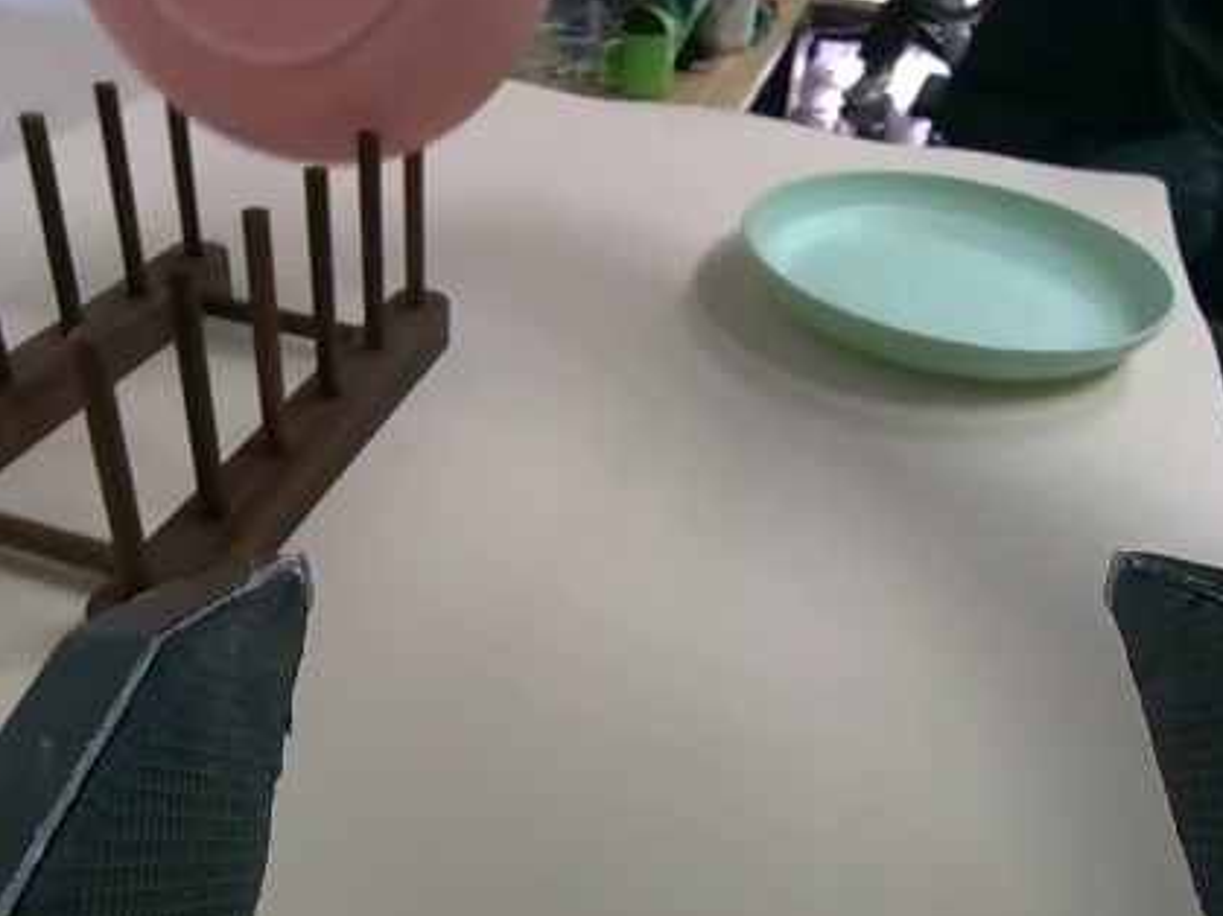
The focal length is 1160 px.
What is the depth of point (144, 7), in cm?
38.4
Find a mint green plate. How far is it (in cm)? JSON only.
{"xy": [938, 272], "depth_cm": 54.6}
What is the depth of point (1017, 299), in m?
0.53
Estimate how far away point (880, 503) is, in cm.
39.1
